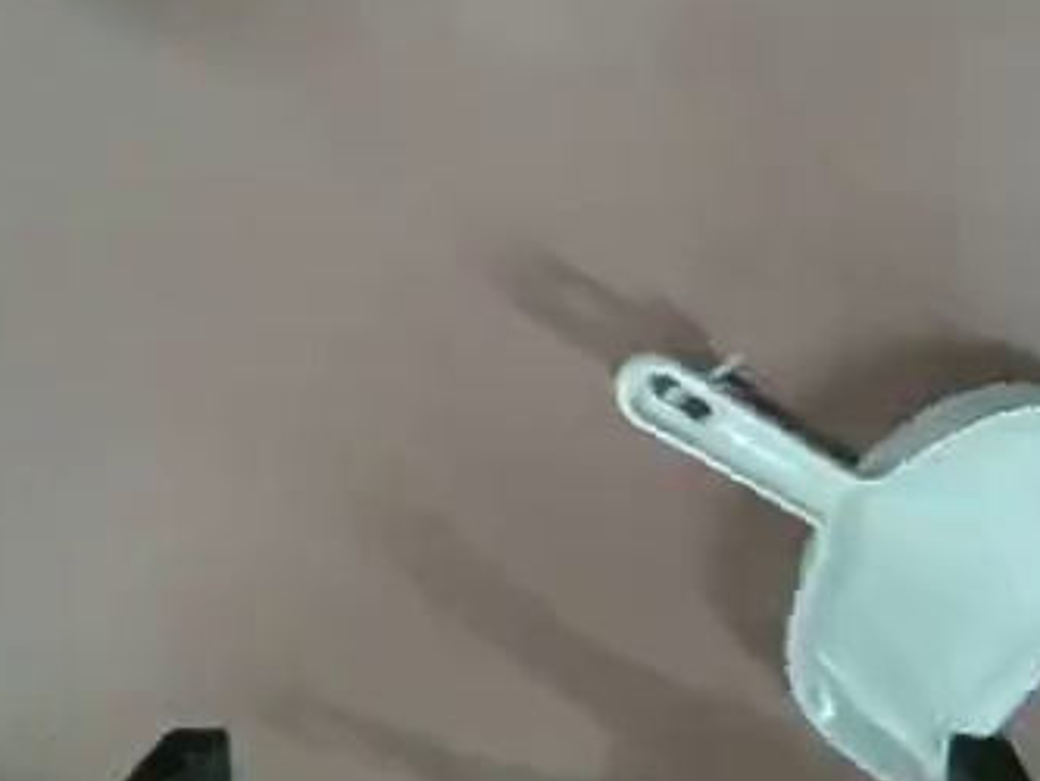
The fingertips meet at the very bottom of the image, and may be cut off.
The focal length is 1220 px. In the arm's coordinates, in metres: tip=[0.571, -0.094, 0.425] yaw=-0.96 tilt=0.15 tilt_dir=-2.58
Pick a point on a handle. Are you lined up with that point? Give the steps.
Handle: pixel (666, 401)
Where the gripper would land: (665, 218)
Gap right in the picture ≈ 0.001 m
Gap up in the picture ≈ -0.075 m
Picture right, in the arm's axes = (cos(yaw), sin(yaw)) = (cos(-0.96), sin(-0.96)) = (0.574, -0.819)
Picture up, in the arm's axes = (-sin(yaw), cos(yaw)) = (0.819, 0.574)
Move = gap right × picture right + gap up × picture up = 0.001 × (0.574, -0.819) + (-0.075) × (0.819, 0.574) = (-0.061, -0.044) m
Goal = tip + move = (0.571, -0.094) + (-0.061, -0.044) = (0.510, -0.138) m
Length of the move = √((-0.061)² + (-0.044)²) = 0.075 m
Lined up (within 0.02 m)? 0.075 ≥ 0.02, so no
